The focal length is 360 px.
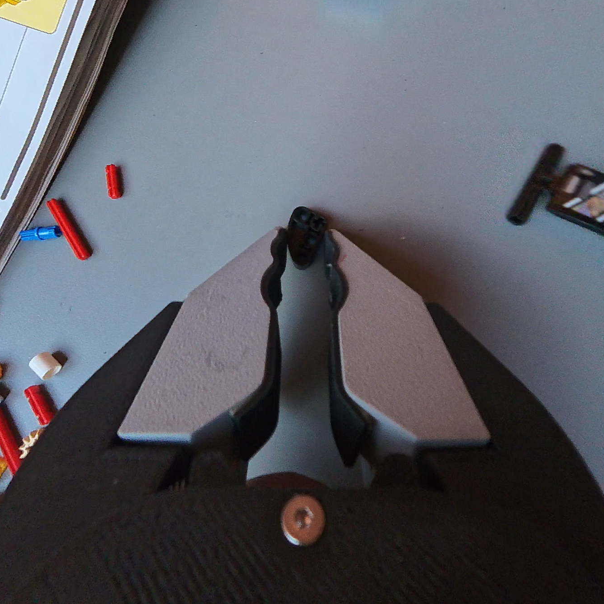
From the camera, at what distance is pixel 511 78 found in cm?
16.0

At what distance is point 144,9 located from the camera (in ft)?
0.558

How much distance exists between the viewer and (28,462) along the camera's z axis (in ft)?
0.209

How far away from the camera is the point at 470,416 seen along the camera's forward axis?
7.0 centimetres

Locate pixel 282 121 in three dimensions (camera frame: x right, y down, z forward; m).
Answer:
(-0.009, -0.085, 0.161)

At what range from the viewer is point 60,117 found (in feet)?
0.497

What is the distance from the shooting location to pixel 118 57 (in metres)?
0.167

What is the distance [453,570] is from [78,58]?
7.97 inches

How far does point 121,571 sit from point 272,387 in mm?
36

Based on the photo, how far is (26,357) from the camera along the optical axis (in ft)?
0.490

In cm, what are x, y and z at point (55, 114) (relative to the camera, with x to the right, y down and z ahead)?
(-10.4, -8.0, 14.6)

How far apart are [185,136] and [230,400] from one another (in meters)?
0.136

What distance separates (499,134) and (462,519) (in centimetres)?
16.4

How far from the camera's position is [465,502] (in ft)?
0.179

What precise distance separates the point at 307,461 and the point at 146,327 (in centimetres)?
8.5

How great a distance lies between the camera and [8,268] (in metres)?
0.154

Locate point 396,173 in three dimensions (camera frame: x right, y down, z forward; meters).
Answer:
(0.042, -0.059, 0.156)
